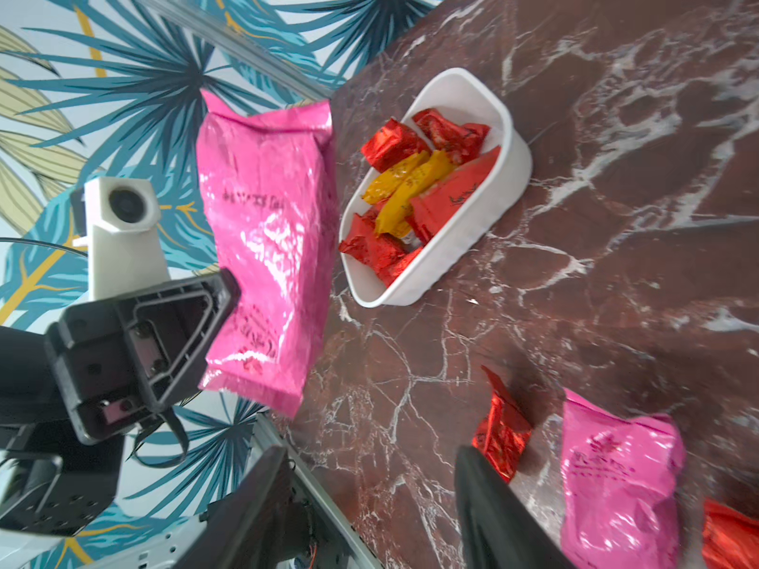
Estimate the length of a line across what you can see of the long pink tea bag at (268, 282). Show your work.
Actual span ≈ 12.1 cm
Endpoints: (266, 113), (270, 406)
Span in pixels = √((270 − 266)² + (406 − 113)²) = 293 px
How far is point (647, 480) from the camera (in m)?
0.18
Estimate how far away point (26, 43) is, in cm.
50.8
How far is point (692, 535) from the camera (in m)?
0.19
